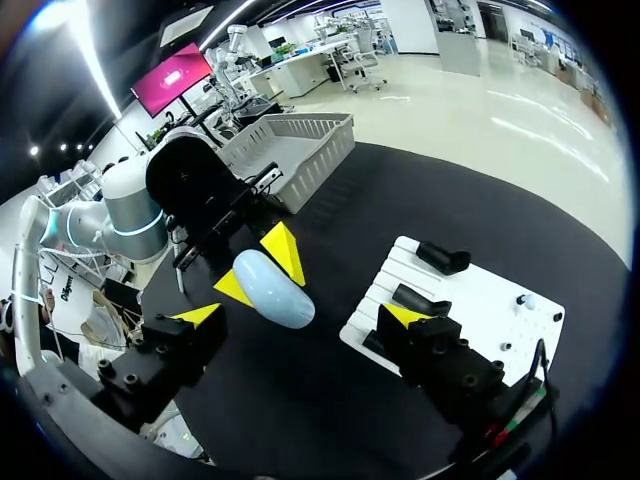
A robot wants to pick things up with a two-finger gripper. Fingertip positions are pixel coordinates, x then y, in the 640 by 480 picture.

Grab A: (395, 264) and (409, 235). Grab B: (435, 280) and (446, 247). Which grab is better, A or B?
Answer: B

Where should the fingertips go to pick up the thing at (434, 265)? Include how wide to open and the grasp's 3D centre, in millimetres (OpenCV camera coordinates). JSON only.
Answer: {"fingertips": [[434, 279], [446, 247]], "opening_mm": 46, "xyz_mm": [159, 36, 217]}

